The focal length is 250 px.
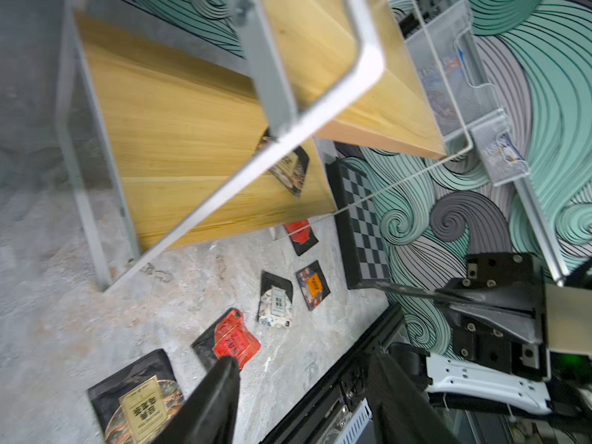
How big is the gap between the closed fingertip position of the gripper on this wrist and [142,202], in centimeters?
17.8

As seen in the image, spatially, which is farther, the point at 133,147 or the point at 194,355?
the point at 194,355

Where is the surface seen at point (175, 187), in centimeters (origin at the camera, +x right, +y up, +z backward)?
(-10.7, 2.9, -22.7)

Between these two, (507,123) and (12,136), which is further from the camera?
(507,123)

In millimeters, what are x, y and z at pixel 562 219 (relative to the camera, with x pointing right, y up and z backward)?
(628, 5, -561)

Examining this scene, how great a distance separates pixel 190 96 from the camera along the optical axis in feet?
0.886

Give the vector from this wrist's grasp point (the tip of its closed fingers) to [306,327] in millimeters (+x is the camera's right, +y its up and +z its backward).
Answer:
(17, -148, -406)

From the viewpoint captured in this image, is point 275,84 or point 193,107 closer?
point 275,84

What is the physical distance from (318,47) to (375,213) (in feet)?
2.626

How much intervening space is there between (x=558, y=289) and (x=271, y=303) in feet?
1.219

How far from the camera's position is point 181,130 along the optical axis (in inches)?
9.79

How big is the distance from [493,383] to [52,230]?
714mm

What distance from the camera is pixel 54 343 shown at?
258 millimetres

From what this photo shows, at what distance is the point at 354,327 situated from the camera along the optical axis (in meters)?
0.611

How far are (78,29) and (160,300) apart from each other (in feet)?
0.898

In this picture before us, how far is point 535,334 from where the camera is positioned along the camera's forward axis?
19.4 centimetres

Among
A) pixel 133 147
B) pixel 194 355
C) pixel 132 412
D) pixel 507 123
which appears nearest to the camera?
pixel 133 147

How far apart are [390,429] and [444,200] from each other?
2.547 ft

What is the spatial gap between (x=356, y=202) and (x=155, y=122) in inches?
23.37

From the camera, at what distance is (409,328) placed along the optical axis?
81.6 centimetres

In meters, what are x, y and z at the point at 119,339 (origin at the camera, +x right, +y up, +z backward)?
(-0.204, -0.127, -0.294)

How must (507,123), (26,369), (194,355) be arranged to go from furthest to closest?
(507,123)
(194,355)
(26,369)

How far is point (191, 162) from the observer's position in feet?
0.802

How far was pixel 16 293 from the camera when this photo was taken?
0.825 ft

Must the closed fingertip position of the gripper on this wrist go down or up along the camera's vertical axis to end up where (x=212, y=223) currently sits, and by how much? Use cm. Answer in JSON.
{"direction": "up", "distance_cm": 5.1}

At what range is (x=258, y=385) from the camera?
0.391 m

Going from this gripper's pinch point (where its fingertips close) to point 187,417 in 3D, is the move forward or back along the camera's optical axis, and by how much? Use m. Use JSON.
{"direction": "back", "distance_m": 0.029}
